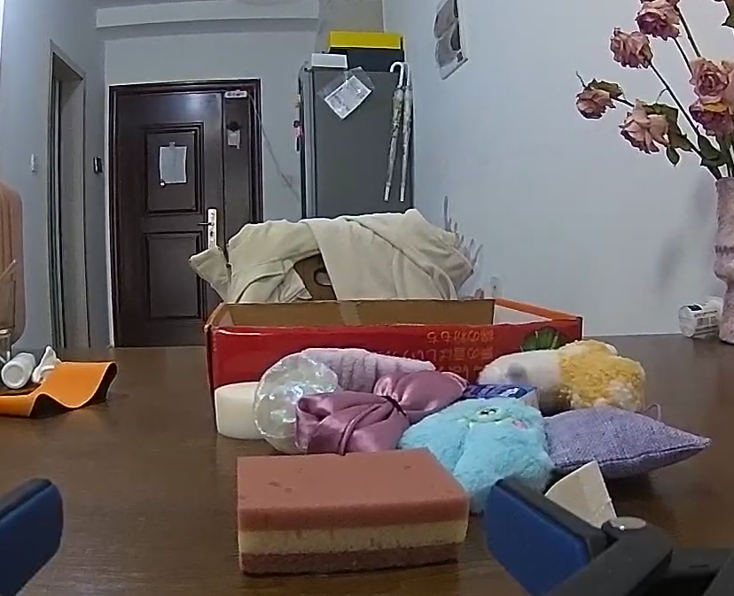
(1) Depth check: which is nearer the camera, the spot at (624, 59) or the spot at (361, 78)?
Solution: The spot at (624, 59)
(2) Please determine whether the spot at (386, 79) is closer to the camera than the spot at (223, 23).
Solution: Yes
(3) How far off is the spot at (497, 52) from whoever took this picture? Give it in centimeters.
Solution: 208 cm
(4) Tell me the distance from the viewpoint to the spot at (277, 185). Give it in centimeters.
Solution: 500 cm
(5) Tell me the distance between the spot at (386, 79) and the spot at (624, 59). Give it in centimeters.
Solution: 250 cm
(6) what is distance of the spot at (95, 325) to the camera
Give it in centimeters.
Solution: 449 cm
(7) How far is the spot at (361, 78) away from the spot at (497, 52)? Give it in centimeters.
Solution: 135 cm
